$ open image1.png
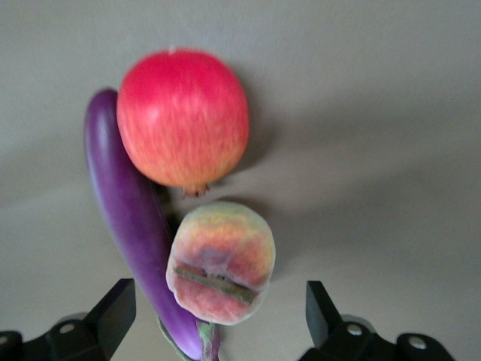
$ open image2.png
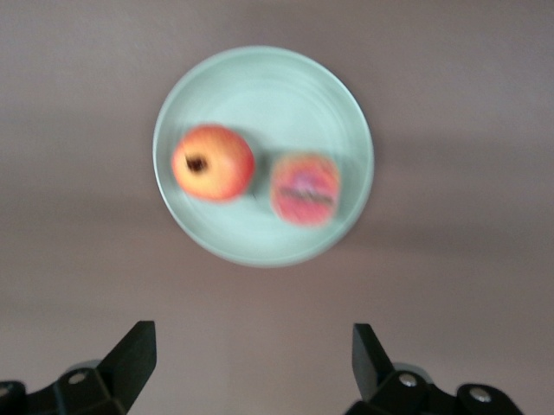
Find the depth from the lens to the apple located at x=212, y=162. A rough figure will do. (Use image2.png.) approx. 30 centimeters
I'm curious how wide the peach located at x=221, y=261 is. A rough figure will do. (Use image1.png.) approx. 6 centimeters
